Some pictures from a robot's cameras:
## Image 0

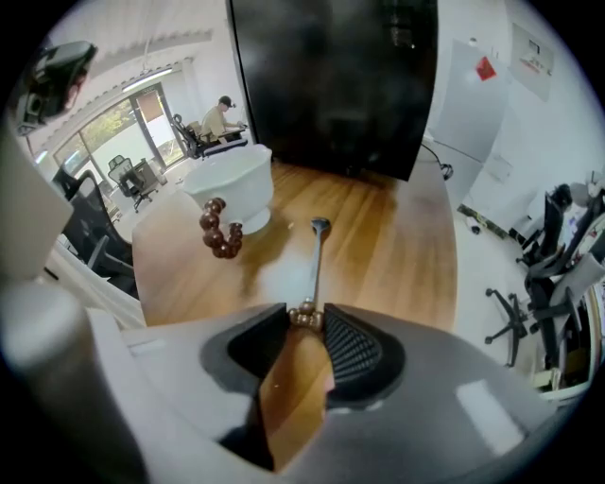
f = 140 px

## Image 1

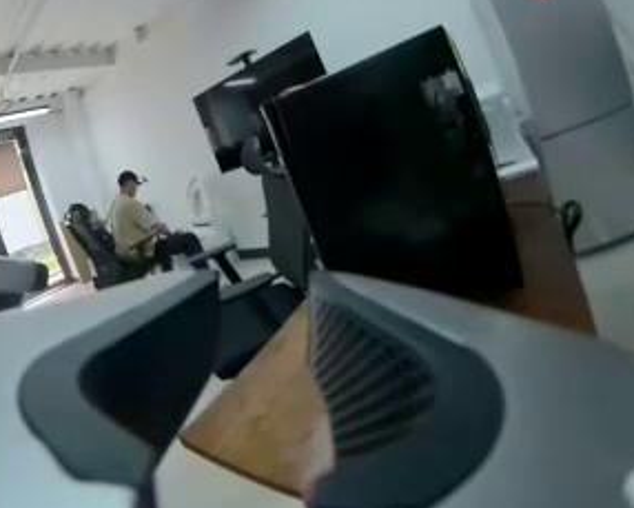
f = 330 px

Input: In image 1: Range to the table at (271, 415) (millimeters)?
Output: 562 mm.
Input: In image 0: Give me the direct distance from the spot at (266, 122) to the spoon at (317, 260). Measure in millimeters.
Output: 318 mm.
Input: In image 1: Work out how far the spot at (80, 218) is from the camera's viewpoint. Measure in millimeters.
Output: 2310 mm.
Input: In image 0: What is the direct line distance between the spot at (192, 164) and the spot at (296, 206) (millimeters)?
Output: 4345 mm.
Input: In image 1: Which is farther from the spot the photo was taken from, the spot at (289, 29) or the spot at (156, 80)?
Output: The spot at (156, 80).
